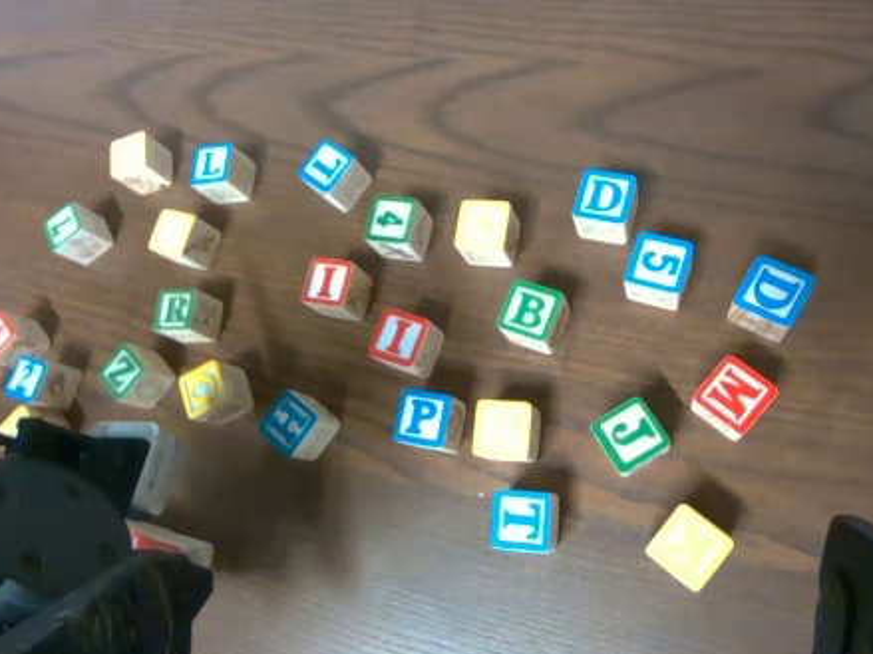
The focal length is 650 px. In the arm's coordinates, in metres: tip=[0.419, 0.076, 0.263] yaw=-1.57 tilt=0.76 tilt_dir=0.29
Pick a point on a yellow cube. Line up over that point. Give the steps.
Yellow cube: at (691, 547)
Going straight down, the gripper lands at: (602, 564)
Error right in the picture ≈ 0.044 m
Error up in the picture ≈ 0.008 m
Picture right, in the arm's axes = (cos(yaw), sin(yaw)) = (cos(-1.57), sin(-1.57)) = (0.001, -1.000)
Picture up, in the arm's axes = (-sin(yaw), cos(yaw)) = (1.000, 0.001)
Move = error right × picture right + error up × picture up = 0.044 × (0.001, -1.000) + 0.008 × (1.000, 0.001) = (0.008, -0.044) m
Goal = tip + move = (0.419, 0.076) + (0.008, -0.044) = (0.427, 0.032) m
Length of the move = √(0.008² + (-0.044)²) = 0.045 m
Lined up already (within 0.02 m)? 0.045 ≥ 0.02, so no
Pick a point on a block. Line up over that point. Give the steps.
Block: at (736, 396)
Going straight down, the gripper lands at: (602, 564)
Error right in the picture ≈ 0.071 m
Error up in the picture ≈ 0.079 m
Picture right, in the arm's axes = (cos(yaw), sin(yaw)) = (cos(-1.57), sin(-1.57)) = (0.001, -1.000)
Picture up, in the arm's axes = (-sin(yaw), cos(yaw)) = (1.000, 0.001)
Move = error right × picture right + error up × picture up = 0.071 × (0.001, -1.000) + 0.079 × (1.000, 0.001) = (0.079, -0.071) m
Goal = tip + move = (0.419, 0.076) + (0.079, -0.071) = (0.498, 0.005) m
Length of the move = √(0.079² + (-0.071)²) = 0.106 m
Lined up already (within 0.02 m)? 0.106 ≥ 0.02, so no
